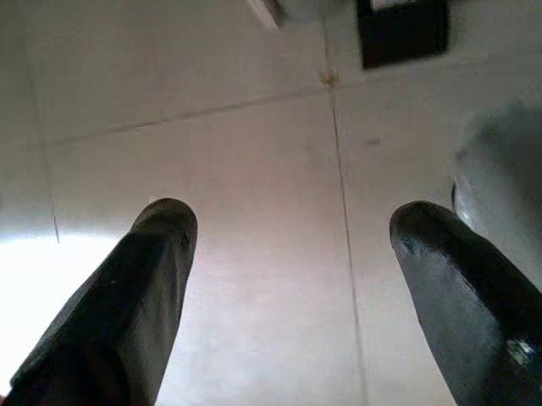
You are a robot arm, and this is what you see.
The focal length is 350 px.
Question: Would you say point (131, 110) sits under 70 inches away from the camera?
Answer: yes

Question: Is point (54, 216) in front of point (362, 393), as seen from the camera?
Answer: no

Question: which of point (253, 329) and point (31, 242) does the camera see from farther away
Use a full sentence.
Answer: Out of point (253, 329) and point (31, 242), the one further from the camera is point (31, 242).

Question: Which is farther away in this picture, point (42, 196) or point (168, 342)? Use a full sentence.
Answer: Between point (42, 196) and point (168, 342), the object deeper in the scene is point (42, 196).

Question: Between point (253, 329) and point (362, 393), what's the distance in inches? Use a full sentence.
Answer: The 3D distance between point (253, 329) and point (362, 393) comes to 9.4 inches.

Question: Let me check the distance from point (168, 342) to point (54, 216). Report lengths in inches. Use a full sentence.
Answer: Point (168, 342) and point (54, 216) sit about 35.9 inches from each other.

